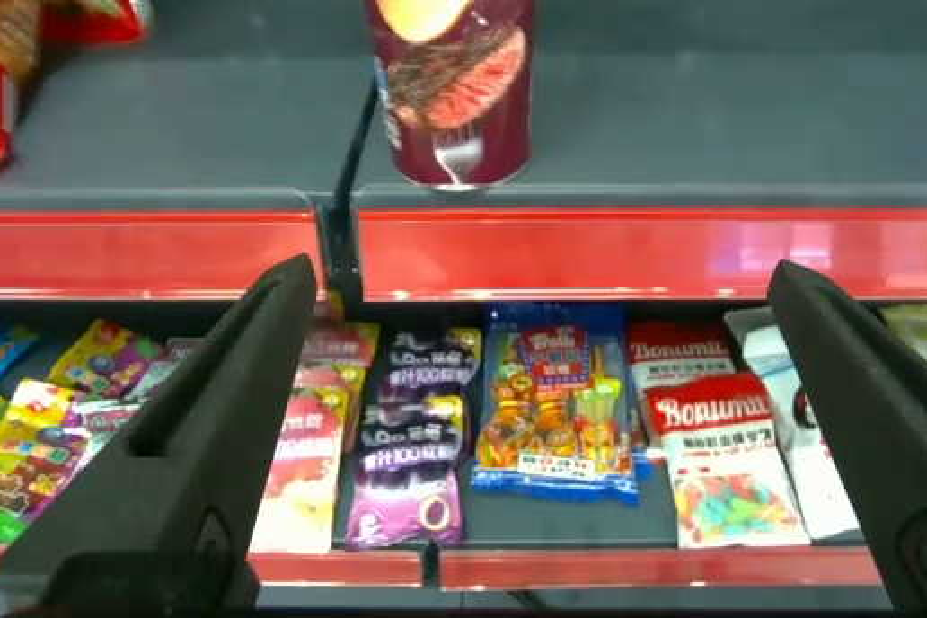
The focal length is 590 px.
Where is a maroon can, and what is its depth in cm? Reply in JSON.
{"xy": [450, 17], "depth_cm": 20.0}
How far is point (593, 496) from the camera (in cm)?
55.9
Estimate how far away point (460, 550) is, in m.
0.540
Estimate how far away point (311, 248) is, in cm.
25.4
